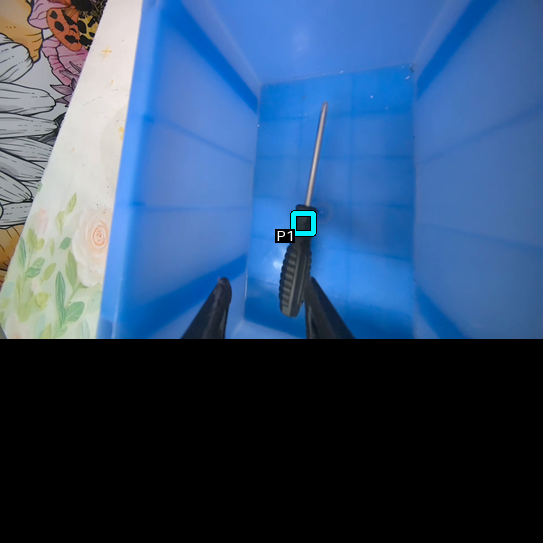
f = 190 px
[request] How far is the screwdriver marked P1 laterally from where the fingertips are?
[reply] right: 0.029 metres
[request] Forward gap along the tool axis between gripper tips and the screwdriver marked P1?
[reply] about 0.050 metres
